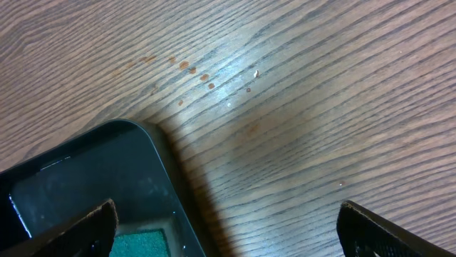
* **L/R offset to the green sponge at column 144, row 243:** Left by 65 millimeters
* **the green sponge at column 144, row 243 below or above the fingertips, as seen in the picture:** Below
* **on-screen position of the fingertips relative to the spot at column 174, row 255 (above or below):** Above
